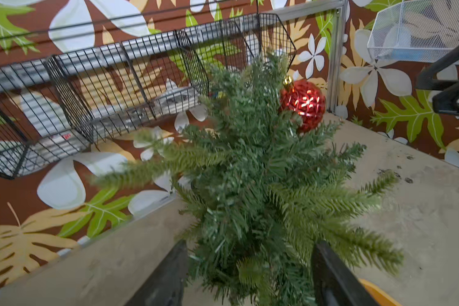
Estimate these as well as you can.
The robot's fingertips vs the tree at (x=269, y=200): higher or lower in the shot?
The robot's fingertips are lower in the shot.
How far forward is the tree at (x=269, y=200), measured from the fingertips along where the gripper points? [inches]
4.3 inches forward.
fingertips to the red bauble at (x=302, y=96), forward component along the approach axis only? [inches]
5.5 inches along the approach axis.
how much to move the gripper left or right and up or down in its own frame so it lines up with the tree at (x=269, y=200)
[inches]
Move 0.8 inches right and 2.9 inches down.
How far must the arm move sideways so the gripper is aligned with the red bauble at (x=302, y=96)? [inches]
2.0 inches right, roughly.
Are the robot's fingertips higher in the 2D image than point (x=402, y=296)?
Yes.
